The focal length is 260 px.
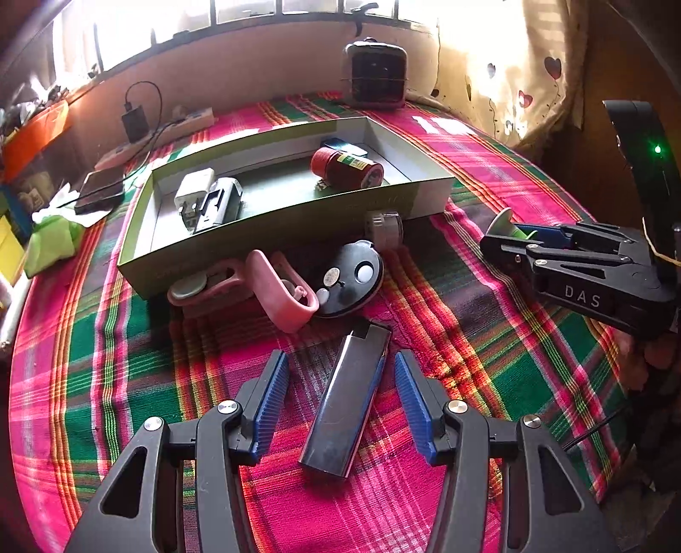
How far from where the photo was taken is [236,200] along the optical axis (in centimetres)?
18.7

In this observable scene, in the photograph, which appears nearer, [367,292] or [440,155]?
[367,292]

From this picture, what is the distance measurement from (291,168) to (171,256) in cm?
15.6

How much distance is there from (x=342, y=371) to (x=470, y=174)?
0.850ft

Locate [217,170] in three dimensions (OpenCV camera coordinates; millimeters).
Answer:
(-126, -122, 229)

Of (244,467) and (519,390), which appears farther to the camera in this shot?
(519,390)

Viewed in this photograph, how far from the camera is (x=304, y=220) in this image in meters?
0.152

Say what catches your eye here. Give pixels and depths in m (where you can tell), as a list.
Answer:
- power strip [158, 136]: 0.321 m
- red jar [347, 168]: 0.186 m
- white plug [194, 194]: 0.185 m
- shallow green box [273, 238]: 0.152 m
- small clear cap [383, 228]
- small heater [375, 75]: 0.336 m

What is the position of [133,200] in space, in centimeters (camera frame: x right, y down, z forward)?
(-24.5, -10.5, 22.6)

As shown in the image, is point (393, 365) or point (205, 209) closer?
point (393, 365)

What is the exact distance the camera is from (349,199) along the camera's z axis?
154 millimetres

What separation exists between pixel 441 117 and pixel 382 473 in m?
0.542

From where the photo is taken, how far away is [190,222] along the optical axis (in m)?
0.189

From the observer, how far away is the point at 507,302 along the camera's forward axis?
14.8 centimetres

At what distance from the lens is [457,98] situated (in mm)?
491

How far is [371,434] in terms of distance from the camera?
0.106 metres

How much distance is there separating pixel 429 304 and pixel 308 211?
0.294ft

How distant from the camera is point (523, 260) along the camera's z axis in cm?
13.4
